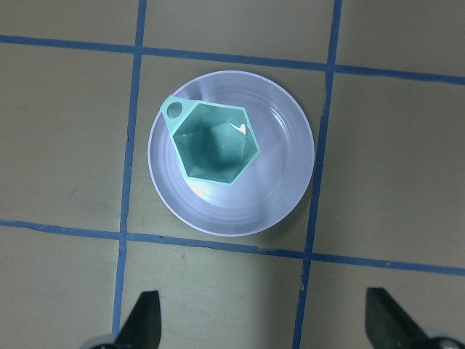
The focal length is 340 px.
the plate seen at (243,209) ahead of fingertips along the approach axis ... 26.9 centimetres
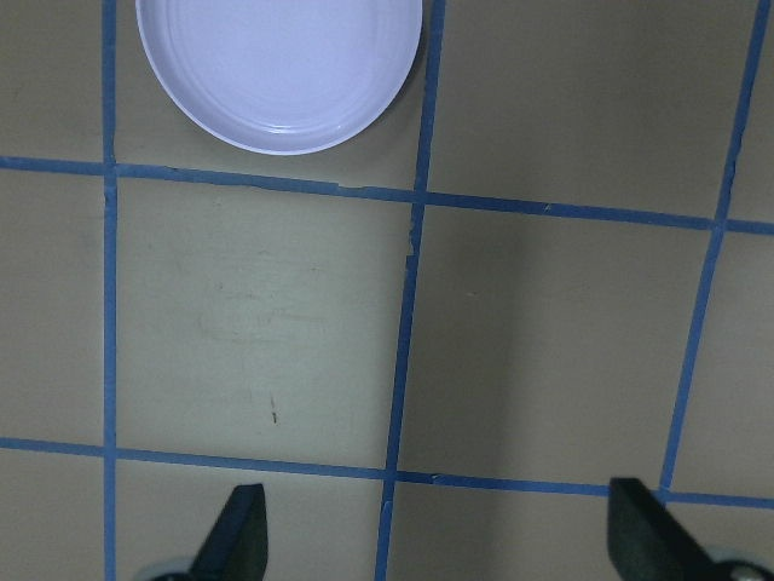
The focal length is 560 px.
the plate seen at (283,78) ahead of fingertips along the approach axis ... 28.3 centimetres
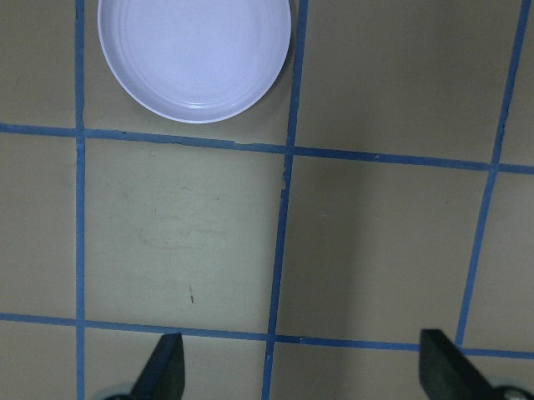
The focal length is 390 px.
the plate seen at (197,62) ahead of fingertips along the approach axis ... 29.0 centimetres
